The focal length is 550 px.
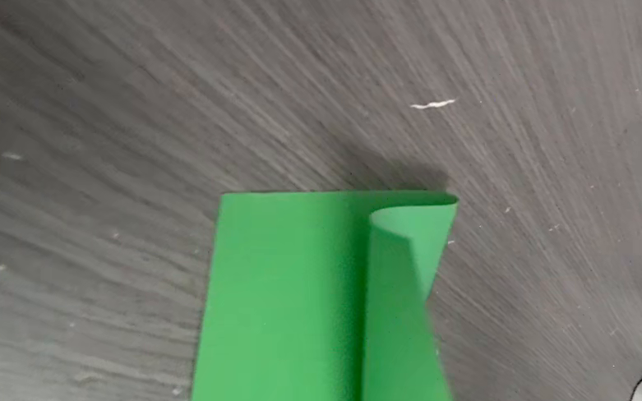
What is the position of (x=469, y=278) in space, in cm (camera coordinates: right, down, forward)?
(7.0, 3.4, 24.6)

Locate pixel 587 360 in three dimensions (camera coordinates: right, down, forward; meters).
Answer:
(0.212, 0.118, 0.407)

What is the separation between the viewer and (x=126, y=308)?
14.3 cm

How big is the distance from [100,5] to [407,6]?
0.091m

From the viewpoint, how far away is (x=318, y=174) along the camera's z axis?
169mm

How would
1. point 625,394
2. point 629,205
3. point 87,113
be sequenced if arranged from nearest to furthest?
point 87,113, point 629,205, point 625,394

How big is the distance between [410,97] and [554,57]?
0.312 feet

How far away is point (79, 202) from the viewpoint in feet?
0.420

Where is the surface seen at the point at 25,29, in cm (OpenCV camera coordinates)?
(-5.4, -3.0, 11.2)

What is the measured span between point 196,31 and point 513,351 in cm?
25.2

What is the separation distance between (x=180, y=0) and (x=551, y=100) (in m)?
0.183

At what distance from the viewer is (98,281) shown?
0.448 ft

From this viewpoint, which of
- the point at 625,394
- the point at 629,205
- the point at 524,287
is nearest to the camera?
the point at 524,287

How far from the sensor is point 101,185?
130 millimetres

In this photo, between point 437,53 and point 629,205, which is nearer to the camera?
point 437,53

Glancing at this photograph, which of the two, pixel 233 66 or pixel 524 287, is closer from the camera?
pixel 233 66

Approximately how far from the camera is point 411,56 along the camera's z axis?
0.178 metres

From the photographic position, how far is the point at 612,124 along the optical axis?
0.301 meters

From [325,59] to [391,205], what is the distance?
57 mm

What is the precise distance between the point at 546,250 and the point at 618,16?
0.397 ft

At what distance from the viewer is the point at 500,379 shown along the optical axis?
303 millimetres

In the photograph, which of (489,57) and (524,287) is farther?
(524,287)

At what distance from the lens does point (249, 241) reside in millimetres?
159
